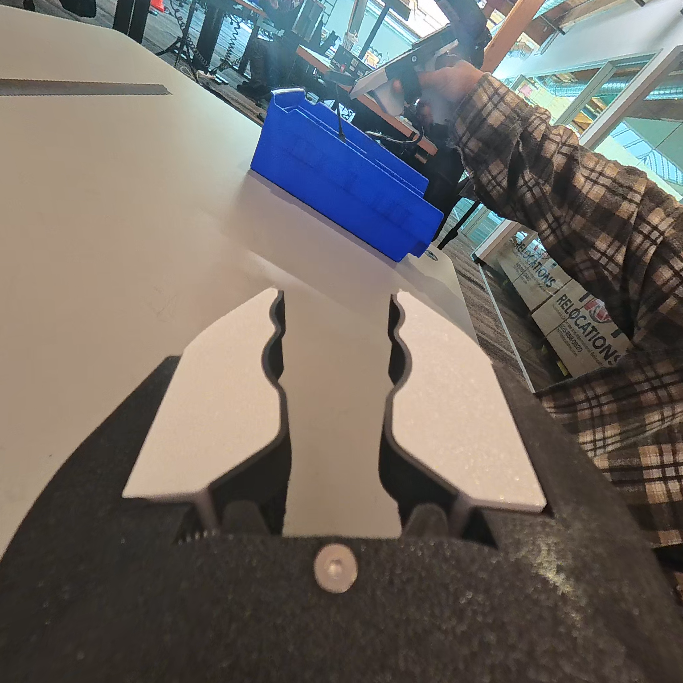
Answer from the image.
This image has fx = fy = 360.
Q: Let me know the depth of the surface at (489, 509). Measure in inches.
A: about 2.5 inches
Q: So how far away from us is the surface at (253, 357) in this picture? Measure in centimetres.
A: about 9.2 centimetres
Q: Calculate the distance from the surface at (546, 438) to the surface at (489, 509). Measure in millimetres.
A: about 22 millimetres
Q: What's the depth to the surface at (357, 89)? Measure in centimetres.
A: about 45.6 centimetres
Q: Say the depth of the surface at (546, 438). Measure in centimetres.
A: about 7.5 centimetres
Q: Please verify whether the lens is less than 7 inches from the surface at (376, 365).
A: no
